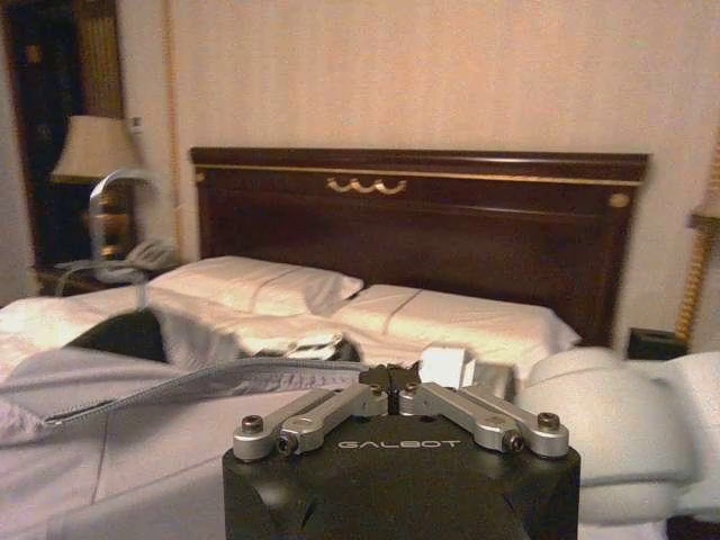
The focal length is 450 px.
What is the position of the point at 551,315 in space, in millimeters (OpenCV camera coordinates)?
(635, 134, 1481)

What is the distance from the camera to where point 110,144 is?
7.306 feet

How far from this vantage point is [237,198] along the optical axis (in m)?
2.164

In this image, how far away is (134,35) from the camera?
7.742 ft

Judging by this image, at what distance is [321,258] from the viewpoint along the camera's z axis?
2.019m

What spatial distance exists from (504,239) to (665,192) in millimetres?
515

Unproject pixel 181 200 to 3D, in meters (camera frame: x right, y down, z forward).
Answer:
(-0.990, -0.411, 2.423)

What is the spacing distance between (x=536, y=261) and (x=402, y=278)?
532 mm

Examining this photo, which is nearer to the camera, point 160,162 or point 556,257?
point 556,257

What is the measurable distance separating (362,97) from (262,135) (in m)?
0.548

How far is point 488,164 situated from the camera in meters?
1.581

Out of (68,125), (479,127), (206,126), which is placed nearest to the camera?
(479,127)

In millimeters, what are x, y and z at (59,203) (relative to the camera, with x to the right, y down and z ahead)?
(-2190, -525, 3172)

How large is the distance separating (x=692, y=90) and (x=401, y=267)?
111.3cm

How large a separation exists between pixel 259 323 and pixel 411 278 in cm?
75.5

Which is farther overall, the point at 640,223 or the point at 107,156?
the point at 107,156

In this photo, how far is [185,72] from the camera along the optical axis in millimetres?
2244

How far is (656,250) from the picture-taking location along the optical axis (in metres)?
1.450

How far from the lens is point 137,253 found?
7.432ft

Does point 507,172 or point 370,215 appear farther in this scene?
point 370,215

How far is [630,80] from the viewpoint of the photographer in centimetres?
139.7

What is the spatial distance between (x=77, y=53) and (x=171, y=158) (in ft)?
4.709

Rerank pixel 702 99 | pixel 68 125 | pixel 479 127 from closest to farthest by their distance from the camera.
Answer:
1. pixel 702 99
2. pixel 479 127
3. pixel 68 125
